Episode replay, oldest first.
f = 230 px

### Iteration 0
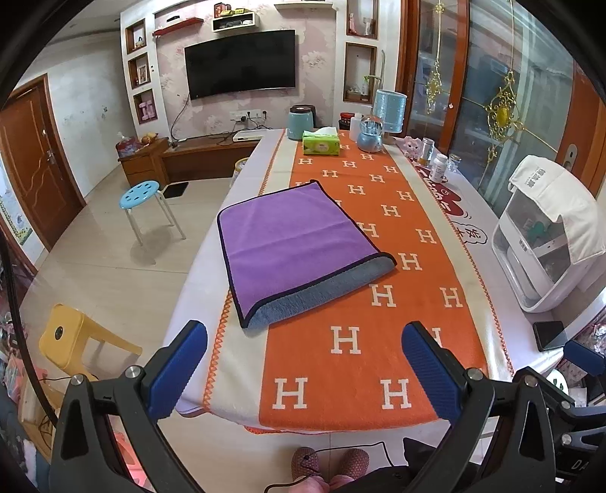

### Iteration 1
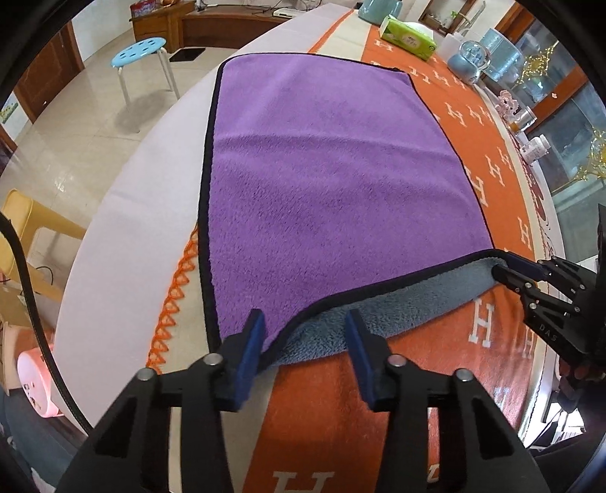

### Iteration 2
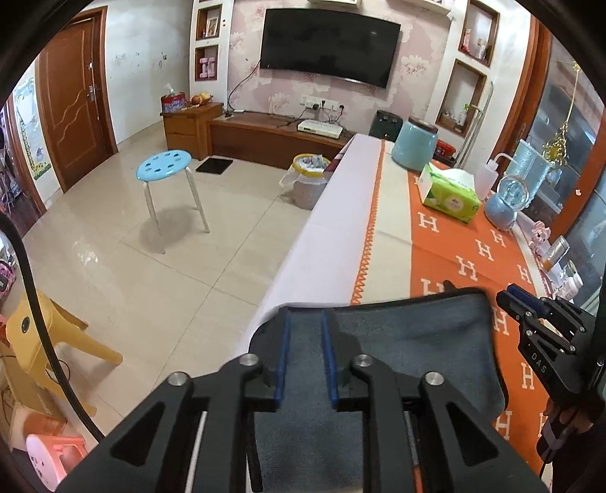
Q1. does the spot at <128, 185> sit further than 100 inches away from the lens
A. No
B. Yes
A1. A.

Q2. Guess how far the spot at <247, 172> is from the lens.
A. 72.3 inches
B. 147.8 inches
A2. A.

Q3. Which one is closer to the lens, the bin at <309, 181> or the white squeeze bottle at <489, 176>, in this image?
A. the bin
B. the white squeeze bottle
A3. B.

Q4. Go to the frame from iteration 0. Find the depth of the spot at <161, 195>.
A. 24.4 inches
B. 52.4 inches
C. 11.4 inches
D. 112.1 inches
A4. B.

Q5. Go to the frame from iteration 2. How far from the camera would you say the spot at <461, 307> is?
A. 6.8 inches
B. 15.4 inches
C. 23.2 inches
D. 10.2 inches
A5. D.

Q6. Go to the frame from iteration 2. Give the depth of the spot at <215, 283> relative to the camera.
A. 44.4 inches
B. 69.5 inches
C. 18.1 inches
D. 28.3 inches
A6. A.

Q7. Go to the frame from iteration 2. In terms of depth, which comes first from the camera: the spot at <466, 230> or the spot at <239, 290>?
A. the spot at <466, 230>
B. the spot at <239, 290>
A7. A.

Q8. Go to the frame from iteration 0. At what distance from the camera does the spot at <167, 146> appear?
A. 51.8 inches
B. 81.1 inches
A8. B.

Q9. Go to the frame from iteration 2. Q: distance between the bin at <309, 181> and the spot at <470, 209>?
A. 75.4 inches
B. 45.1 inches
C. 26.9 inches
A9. B.

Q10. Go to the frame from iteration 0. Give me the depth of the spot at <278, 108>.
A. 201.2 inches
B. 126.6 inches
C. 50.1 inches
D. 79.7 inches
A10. D.

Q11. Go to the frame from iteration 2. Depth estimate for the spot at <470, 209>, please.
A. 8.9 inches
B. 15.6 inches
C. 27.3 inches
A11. B.

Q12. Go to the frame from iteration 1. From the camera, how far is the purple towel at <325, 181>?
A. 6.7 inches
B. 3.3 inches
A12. A.

